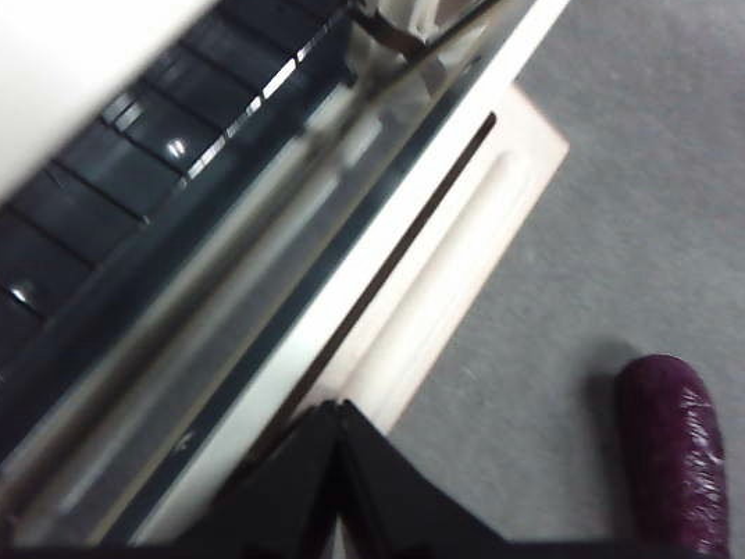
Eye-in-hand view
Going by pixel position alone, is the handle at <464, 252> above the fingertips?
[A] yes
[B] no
[A]
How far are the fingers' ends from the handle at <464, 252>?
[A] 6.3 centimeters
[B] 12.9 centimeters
[A]
